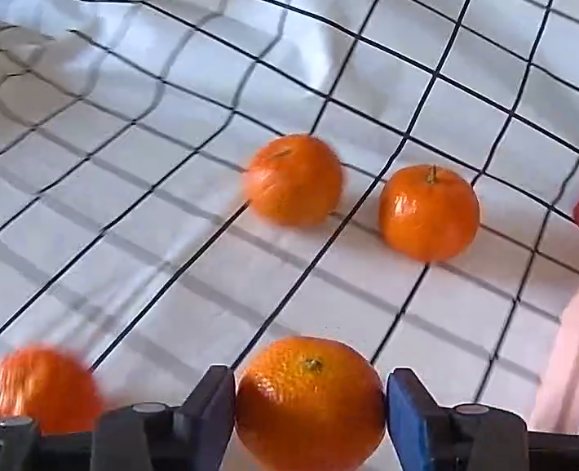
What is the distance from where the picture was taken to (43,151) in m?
0.331

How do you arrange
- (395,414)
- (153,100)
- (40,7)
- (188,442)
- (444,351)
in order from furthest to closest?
(40,7), (153,100), (444,351), (395,414), (188,442)

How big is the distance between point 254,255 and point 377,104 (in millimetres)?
111

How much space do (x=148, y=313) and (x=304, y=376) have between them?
15.4 cm

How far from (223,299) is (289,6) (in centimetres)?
17.4

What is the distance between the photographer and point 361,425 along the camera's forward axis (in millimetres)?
122

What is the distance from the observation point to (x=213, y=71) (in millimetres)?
346

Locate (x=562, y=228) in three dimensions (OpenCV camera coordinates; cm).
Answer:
(15.5, -0.4, 32.3)

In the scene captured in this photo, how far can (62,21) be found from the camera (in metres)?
0.389

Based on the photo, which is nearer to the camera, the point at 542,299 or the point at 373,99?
the point at 542,299

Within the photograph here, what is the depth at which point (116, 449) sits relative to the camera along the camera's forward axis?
0.080m

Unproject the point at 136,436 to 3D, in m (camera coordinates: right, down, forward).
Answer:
(-0.023, 0.030, 0.085)

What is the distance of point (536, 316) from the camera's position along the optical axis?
0.915ft

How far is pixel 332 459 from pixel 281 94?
0.819 ft

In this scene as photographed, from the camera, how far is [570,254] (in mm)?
310

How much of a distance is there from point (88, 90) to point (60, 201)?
10.0cm

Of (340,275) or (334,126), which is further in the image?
(334,126)

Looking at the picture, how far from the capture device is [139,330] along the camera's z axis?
256 mm

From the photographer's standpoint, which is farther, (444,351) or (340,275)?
(340,275)

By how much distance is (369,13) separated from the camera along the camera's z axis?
32.3 centimetres

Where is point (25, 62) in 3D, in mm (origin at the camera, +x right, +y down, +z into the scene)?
(-177, -115, 368)

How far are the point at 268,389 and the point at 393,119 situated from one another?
23.5cm

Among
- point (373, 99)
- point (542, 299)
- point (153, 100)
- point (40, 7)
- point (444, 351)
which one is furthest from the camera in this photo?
point (40, 7)
